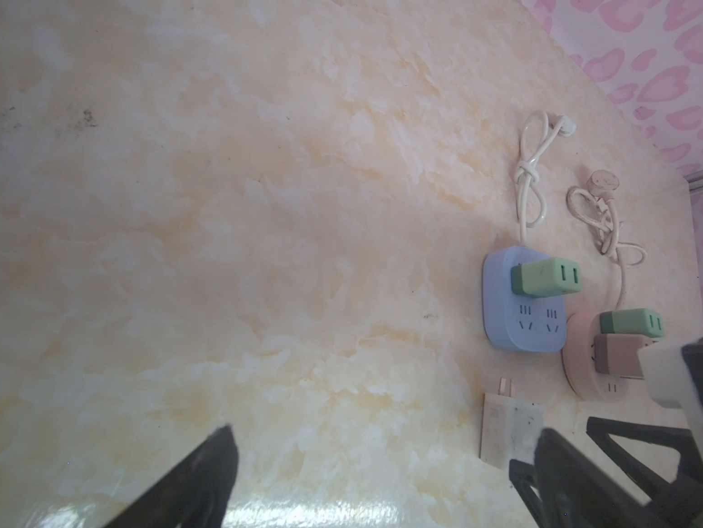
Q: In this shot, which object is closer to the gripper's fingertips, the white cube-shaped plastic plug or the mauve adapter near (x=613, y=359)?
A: The white cube-shaped plastic plug.
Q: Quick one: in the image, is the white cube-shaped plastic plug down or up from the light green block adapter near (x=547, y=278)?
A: Down.
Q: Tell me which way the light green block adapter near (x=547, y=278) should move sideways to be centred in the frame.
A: Left.
